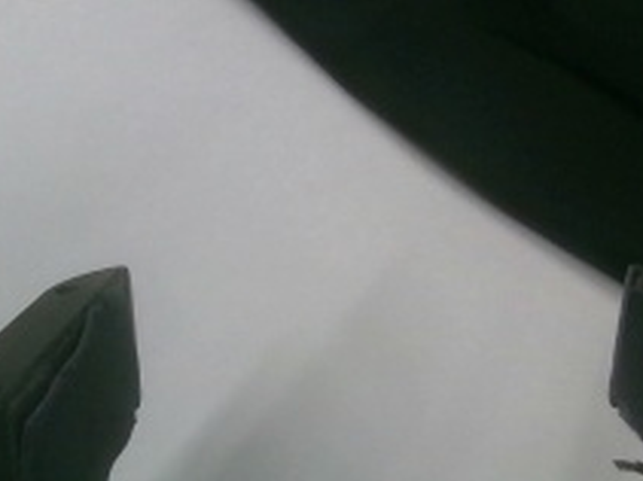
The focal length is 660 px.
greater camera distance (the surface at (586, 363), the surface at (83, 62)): The surface at (83, 62).
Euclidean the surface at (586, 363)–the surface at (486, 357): 1.0 inches.
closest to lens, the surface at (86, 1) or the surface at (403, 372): The surface at (403, 372).
